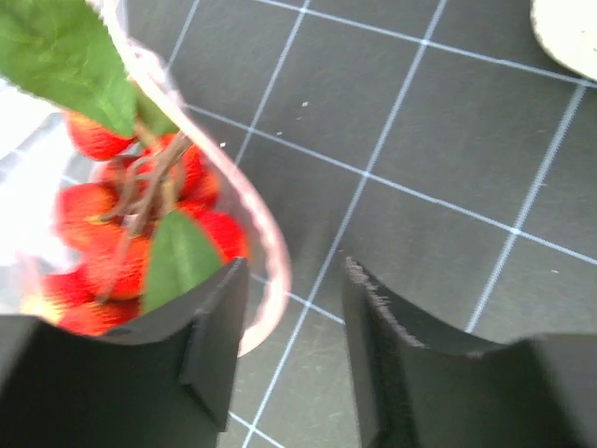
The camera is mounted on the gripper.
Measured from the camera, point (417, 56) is 27.1 cm away.
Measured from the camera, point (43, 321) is 3.6 cm away.
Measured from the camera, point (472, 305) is 24.8 cm away.
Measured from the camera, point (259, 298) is 29.1 cm away.
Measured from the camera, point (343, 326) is 27.1 cm away.
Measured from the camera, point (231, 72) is 31.4 cm away.
